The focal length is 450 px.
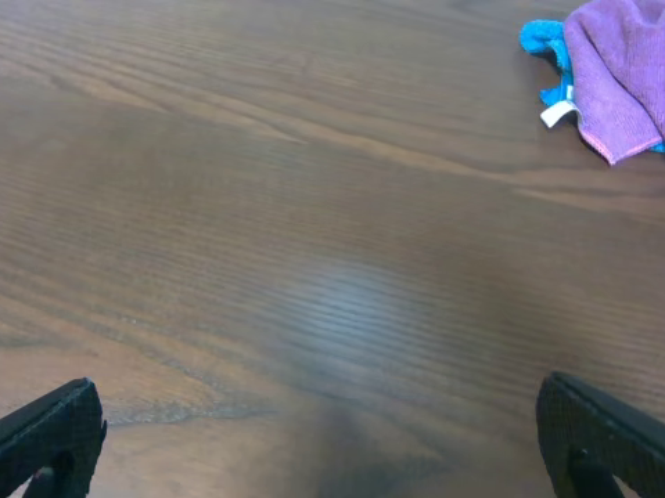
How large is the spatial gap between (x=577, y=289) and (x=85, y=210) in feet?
0.937

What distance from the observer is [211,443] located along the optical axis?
190 millimetres

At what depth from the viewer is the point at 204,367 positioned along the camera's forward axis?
21.0cm

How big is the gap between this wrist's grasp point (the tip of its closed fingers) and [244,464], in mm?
112

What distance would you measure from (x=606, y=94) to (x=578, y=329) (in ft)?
0.627

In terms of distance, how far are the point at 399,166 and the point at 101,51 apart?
0.260 metres

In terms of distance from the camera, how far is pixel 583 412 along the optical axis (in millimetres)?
81

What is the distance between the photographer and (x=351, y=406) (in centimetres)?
20.6

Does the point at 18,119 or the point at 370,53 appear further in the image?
the point at 370,53

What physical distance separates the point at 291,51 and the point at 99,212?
21.3cm

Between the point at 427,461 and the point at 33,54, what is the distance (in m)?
0.403

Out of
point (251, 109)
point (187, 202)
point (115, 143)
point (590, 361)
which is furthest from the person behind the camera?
point (251, 109)

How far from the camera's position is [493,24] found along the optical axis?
1.426ft

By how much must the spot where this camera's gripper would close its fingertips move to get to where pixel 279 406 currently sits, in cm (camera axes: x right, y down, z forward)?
(-1.9, 3.7, 10.8)

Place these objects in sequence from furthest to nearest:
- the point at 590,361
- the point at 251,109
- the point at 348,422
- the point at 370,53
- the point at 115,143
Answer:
the point at 370,53 > the point at 251,109 > the point at 115,143 > the point at 590,361 > the point at 348,422

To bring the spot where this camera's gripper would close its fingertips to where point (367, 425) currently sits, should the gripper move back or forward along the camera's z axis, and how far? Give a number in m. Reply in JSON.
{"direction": "forward", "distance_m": 0.107}

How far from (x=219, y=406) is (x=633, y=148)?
0.320m

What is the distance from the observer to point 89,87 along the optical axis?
1.065ft

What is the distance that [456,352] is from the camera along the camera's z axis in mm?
227

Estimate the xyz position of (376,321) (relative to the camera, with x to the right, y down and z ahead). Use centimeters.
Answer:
(2.2, 3.7, 23.3)

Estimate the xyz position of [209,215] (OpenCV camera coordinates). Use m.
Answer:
(-0.073, -0.020, 0.264)

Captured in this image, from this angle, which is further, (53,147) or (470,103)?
(470,103)

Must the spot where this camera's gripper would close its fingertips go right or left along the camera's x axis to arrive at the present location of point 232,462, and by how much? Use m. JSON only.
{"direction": "left", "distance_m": 0.037}

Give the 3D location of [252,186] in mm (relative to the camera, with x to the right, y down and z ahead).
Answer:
(-50, -40, 281)

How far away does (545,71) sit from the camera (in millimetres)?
391

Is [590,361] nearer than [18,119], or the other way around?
[590,361]

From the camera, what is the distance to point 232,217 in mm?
264
